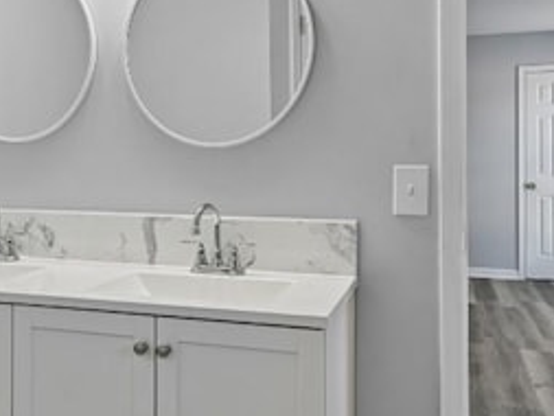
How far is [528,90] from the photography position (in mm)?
6743

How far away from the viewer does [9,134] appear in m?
2.23

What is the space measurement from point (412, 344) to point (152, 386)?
736 millimetres

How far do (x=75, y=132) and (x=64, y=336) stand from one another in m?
0.79

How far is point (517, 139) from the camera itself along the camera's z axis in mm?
6784

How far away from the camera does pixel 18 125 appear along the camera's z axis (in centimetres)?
222

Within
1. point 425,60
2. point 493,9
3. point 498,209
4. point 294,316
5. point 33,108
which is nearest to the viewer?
point 294,316

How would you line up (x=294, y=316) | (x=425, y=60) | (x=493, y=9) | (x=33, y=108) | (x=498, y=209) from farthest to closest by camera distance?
(x=498, y=209), (x=493, y=9), (x=33, y=108), (x=425, y=60), (x=294, y=316)

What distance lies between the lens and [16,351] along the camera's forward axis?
1.67 meters

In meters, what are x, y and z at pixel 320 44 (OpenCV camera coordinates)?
(0.13, -0.48, 1.92)

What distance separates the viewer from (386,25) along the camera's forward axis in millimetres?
1863

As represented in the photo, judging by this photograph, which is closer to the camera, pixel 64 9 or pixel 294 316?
pixel 294 316

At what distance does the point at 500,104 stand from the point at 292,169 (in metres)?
5.40

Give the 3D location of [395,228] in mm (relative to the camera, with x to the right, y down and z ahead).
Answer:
(328, 55, 1888)

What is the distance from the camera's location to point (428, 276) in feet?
6.12

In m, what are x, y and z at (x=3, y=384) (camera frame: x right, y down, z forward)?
(-0.69, 0.44, 1.68)

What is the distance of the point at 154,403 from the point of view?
1.57m

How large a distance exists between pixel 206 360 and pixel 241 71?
2.91 feet

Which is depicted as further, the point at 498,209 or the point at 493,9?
the point at 498,209

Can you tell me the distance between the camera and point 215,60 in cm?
203

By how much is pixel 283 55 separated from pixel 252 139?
26 cm

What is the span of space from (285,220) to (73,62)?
887mm

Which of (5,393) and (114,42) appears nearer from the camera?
(5,393)
